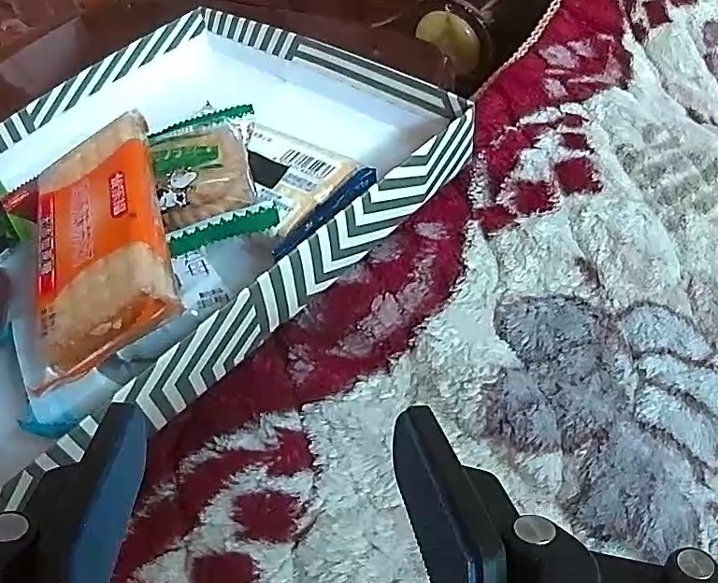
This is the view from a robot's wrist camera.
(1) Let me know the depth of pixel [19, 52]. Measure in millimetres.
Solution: About 440 millimetres.
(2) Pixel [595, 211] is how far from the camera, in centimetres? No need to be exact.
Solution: 28 centimetres, roughly.
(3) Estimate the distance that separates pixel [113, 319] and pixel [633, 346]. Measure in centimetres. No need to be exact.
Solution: I get 21 centimetres.
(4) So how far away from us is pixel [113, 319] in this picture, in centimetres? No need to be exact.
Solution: 18 centimetres or so.
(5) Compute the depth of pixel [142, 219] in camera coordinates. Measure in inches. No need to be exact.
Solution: Looks like 8 inches.
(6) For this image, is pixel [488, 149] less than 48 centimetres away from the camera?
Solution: Yes
